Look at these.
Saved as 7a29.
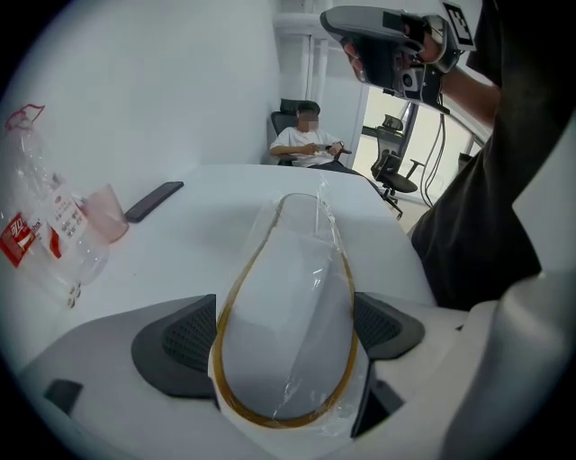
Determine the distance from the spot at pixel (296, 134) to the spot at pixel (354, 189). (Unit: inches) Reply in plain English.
I'd say 42.8 inches.
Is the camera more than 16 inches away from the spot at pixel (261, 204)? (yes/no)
no
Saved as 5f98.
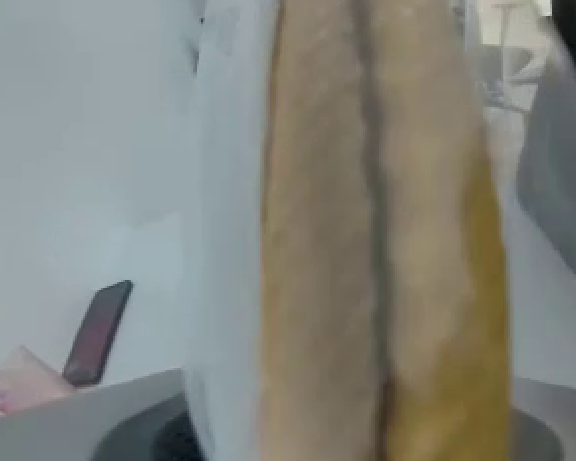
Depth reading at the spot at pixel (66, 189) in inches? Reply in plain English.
Looks like 17.9 inches.
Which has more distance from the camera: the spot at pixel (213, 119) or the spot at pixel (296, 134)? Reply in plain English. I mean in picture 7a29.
Probably the spot at pixel (296, 134).
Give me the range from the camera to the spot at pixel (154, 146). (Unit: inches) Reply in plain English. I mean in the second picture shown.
I'd say 31.0 inches.
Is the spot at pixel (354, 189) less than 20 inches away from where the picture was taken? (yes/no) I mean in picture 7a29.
yes
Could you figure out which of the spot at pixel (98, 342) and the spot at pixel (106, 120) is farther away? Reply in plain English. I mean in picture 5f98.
The spot at pixel (106, 120) is deeper.
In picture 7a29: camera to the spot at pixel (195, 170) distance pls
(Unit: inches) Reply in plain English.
The camera is 15.5 inches from the spot at pixel (195, 170).
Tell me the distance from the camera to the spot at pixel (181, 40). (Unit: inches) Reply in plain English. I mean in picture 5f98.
Looks like 49.5 inches.
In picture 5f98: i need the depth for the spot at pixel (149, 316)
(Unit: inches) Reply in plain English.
I'd say 14.8 inches.
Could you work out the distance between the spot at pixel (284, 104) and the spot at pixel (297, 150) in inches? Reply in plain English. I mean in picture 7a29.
About 23.8 inches, straight-line.
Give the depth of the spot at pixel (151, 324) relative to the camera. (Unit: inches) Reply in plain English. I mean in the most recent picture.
14.3 inches from the camera.
